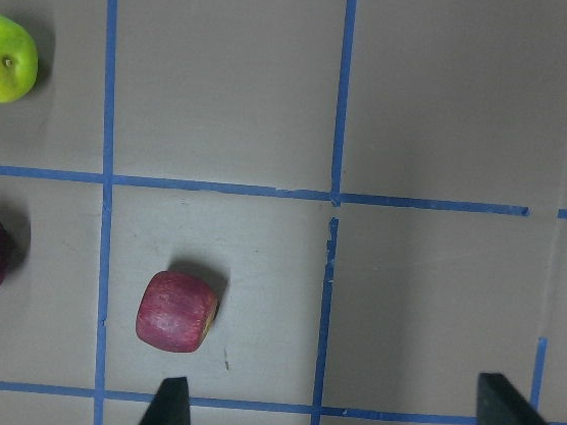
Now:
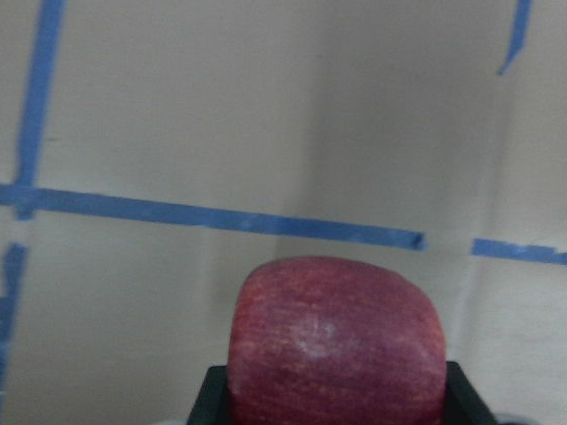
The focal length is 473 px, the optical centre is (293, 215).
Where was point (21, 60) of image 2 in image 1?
[334, 138]
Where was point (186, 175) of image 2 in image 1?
[404, 184]
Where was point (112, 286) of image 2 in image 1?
[372, 236]
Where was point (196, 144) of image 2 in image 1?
[409, 169]
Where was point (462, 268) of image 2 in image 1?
[552, 225]
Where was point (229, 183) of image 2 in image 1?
[425, 186]
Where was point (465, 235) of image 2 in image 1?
[554, 207]
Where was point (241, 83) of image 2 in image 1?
[429, 138]
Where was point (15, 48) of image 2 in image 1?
[332, 133]
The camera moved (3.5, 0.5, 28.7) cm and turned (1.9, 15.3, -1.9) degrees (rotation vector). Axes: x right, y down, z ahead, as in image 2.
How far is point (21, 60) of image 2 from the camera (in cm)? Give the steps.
Match in image 1: (334, 138)
Lens distortion: small
With the camera's turn undone = (334, 138) rotated by (-1.9, -15.3, 1.9) degrees = (209, 153)
Disparity in x = 209 − 21 = 188 px
Pixels from centre = 209 − 293 = -84 px
Depth = (focal length × move right − pixels from centre × move ahead) / disparity = (473 × 3.5 − (-84) × 28.7) / 188 = (1655.5 − (-2410.8)) / 188 = 4066.3 / 188 = 21.6 cm
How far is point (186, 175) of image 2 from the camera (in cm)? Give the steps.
Match in image 1: (404, 184)
Lens distortion: small
With the camera's turn undone = (404, 184) rotated by (-1.9, -15.3, 1.9) degrees = (276, 202)
Disparity in x = 276 − 186 = 90 px
Pixels from centre = 276 − 293 = -17 px
Depth = (focal length × move right − pixels from centre × move ahead) / disparity = (473 × 3.5 − (-17) × 28.7) / 90 = (1655.5 − (-487.9)) / 90 = 2143.4 / 90 = 23.8 cm
